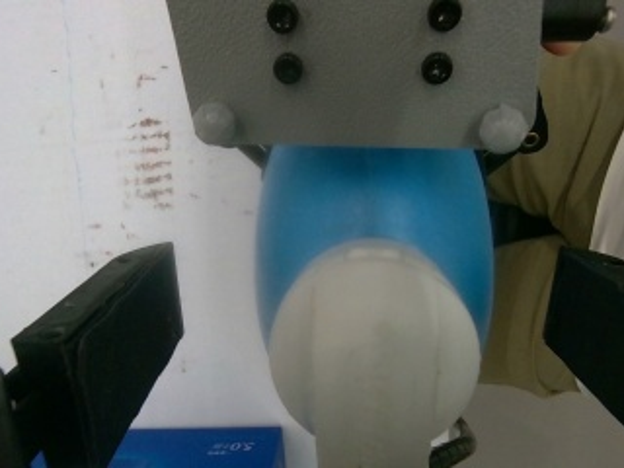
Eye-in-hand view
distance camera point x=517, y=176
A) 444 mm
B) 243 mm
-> A) 444 mm
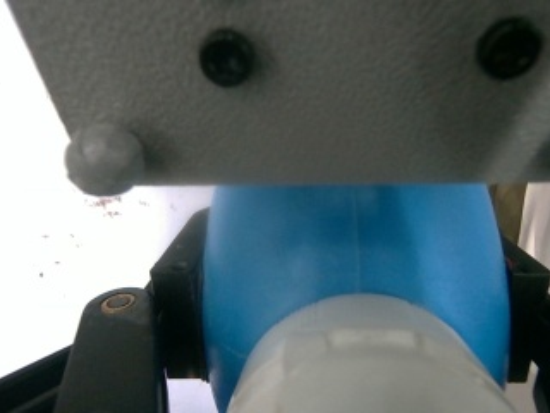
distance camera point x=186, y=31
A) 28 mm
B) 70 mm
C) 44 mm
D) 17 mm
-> C) 44 mm
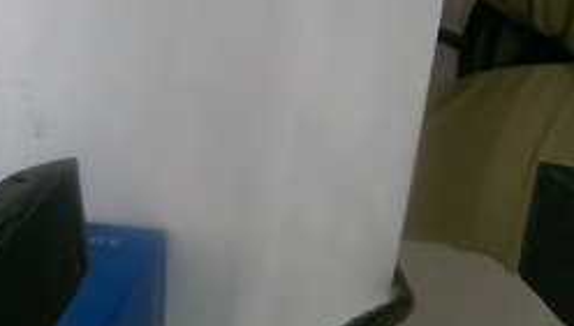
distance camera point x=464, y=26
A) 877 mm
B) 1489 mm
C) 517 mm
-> C) 517 mm
